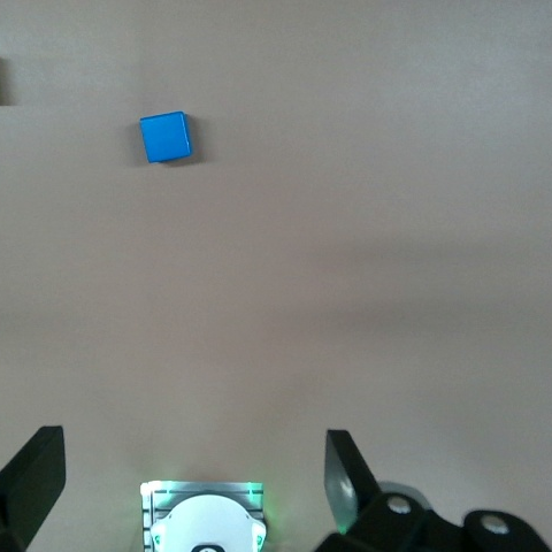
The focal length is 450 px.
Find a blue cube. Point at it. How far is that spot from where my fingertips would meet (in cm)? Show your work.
Where the fingertips would meet: at (200, 439), depth: about 16.4 cm
Blue cube: at (166, 137), depth: about 50.1 cm
Forward = object depth - fingertip depth = 50.1 - 16.4 = 33.7 cm
Right of the fingertips: about -6.1 cm
Down from the fingertips: about -21.8 cm
Distance = sqrt(forward^2 + right^2 + down^2) = sqrt(33.7^2 + (-6.1)^2 + (-21.8)^2) = 40.6 cm
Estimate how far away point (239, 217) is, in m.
0.58
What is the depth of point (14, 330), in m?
0.62
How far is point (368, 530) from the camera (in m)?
0.10
